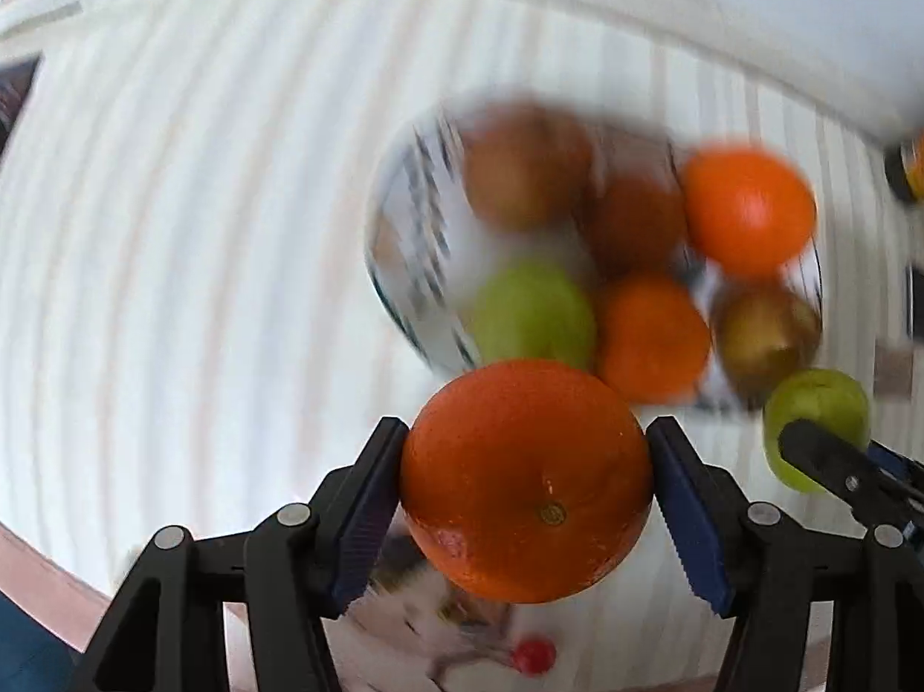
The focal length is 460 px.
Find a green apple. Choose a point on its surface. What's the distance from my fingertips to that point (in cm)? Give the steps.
Where the fingertips would meet: at (524, 422), depth ≈ 13.1 cm
Green apple: at (528, 312), depth ≈ 18.1 cm
Forward = object depth − fingertip depth = 18.1 − 13.1 = 5.0 cm
Right of the fingertips ≈ 0.1 cm
Down from the fingertips ≈ -3.1 cm
Straight-line distance = √(forward² + right² + down²) = √(5.0² + 0.1² + (-3.1)²) = 5.9 cm
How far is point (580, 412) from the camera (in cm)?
9.7
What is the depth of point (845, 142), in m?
0.333
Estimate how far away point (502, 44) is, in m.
0.270
